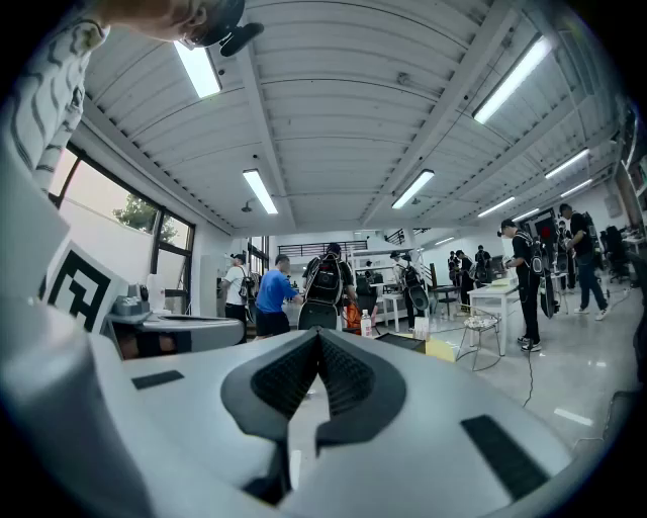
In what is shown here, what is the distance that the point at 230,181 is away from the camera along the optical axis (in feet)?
7.351

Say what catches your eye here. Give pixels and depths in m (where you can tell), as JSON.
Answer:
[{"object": "box", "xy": [399, 343]}, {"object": "bottle", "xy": [367, 324], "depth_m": 0.870}]

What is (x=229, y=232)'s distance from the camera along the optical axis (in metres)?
3.938

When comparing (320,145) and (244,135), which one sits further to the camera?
(320,145)

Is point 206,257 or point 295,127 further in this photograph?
point 206,257

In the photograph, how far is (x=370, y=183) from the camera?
8.755 ft

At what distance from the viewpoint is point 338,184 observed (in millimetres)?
2670

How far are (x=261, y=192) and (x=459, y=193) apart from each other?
13.422 feet

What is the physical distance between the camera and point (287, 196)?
2.596 metres

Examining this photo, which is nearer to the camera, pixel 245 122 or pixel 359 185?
pixel 245 122

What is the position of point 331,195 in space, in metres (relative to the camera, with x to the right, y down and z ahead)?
(0.178, -1.274, 3.015)

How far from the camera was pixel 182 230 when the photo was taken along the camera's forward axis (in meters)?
2.656

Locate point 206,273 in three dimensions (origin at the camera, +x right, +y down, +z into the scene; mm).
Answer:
(-2378, 328, 2711)

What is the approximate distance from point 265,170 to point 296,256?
317.4 cm

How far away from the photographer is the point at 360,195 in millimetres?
3073

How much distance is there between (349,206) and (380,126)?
2.099m

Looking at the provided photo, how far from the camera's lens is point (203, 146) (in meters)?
1.420

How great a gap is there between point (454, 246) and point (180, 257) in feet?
25.237
